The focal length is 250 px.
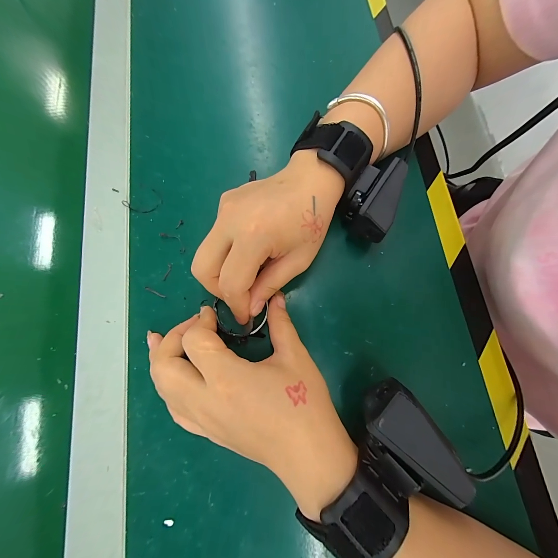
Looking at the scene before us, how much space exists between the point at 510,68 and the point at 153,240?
1.111 feet

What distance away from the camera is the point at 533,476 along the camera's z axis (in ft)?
0.599

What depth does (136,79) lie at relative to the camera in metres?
0.262

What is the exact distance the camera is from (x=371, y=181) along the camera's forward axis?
197 mm

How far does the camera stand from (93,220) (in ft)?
0.749

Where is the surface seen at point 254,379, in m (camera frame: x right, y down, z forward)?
(-0.015, 0.059, 0.146)

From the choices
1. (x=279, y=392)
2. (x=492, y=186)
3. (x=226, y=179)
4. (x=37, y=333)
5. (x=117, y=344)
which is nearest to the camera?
(x=279, y=392)

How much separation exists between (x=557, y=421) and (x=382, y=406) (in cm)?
18.0

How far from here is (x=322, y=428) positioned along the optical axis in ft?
0.465

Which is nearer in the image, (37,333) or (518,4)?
(518,4)

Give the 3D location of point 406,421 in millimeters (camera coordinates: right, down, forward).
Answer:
(73, 81, 141)

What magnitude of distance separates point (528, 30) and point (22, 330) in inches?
46.75

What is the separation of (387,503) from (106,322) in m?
0.228

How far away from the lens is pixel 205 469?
182mm

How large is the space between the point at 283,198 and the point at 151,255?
0.134m

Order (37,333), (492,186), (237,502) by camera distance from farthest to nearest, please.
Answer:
(37,333) > (492,186) > (237,502)

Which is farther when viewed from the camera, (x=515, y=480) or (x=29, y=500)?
(x=29, y=500)

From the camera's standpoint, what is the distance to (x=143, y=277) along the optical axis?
0.216m

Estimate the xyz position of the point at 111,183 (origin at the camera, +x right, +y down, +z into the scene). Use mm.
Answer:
(-159, -91, 236)

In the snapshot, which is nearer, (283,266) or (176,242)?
(283,266)

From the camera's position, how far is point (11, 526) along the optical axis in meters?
0.350

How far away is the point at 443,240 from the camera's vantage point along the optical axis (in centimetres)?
23.0

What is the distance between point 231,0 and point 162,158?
225mm
